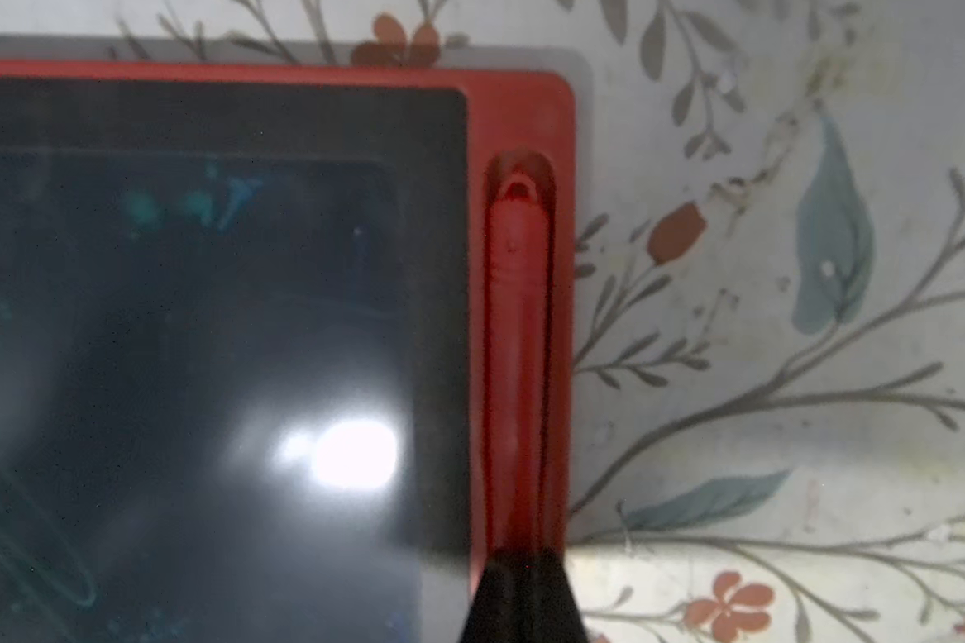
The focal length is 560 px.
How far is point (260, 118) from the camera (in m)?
0.08
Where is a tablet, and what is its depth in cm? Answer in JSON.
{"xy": [121, 290], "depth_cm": 8.6}
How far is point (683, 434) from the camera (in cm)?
9.4
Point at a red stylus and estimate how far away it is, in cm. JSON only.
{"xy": [518, 215], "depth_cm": 8.1}
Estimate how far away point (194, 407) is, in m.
0.09
